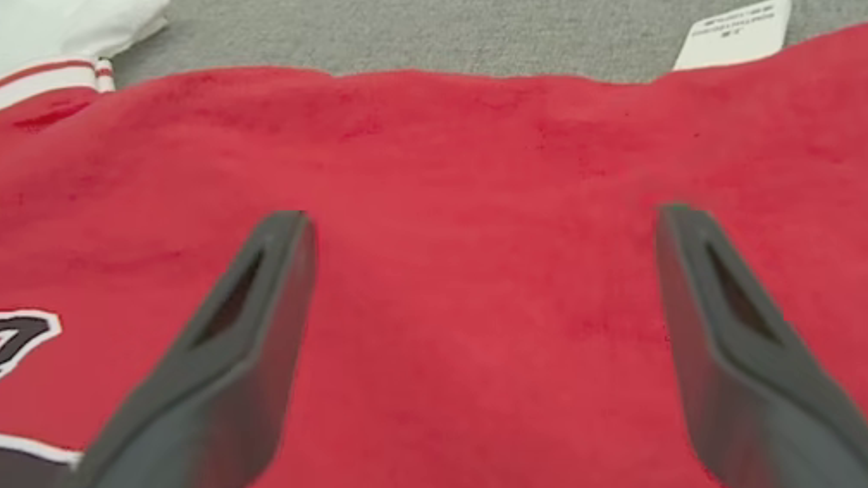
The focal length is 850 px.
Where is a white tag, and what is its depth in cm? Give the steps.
Location: (732, 37)
Edges: (678, 55), (785, 22)
Apparent size = sqrt((785 - 678)^2 + (55 - 22)^2) = 112 px
True size: about 2.9 cm
Distance = focal length * true size / apparent size = 850 * 2.9 / 112 = 22.0 cm
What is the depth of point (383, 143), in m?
0.220
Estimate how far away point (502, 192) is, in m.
0.198
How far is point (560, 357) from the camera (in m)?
0.160
